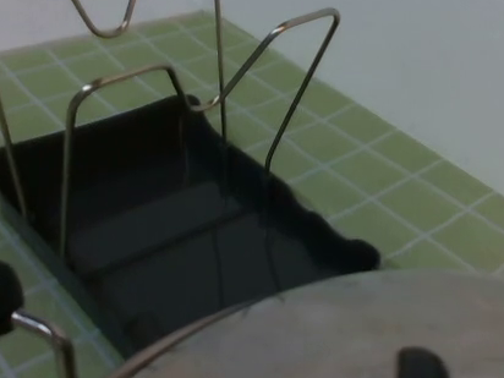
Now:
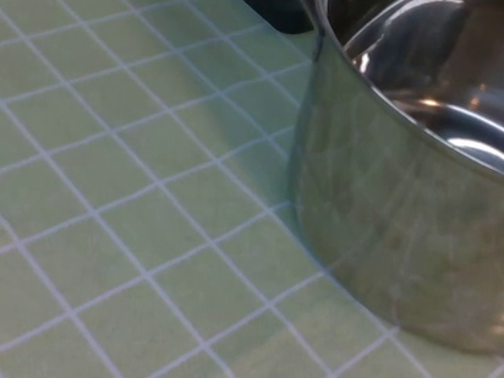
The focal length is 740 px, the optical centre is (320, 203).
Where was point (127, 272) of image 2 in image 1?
out of view
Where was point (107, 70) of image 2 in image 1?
out of view
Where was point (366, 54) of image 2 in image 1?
out of view
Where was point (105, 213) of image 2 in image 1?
out of view
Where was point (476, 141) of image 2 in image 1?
out of view
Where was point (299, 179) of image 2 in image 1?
out of view
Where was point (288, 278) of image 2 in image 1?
out of view
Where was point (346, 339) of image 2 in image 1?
out of view
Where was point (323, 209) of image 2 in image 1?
out of view
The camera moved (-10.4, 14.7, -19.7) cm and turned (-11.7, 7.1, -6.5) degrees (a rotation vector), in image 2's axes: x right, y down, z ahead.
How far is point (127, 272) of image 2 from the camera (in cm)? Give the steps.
Same point in image 1: out of view, so can't triangulate
Depth by eye ≈ 36.7 cm
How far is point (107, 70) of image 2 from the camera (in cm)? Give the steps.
Same point in image 1: out of view, so can't triangulate
Depth by eye ≈ 46.3 cm
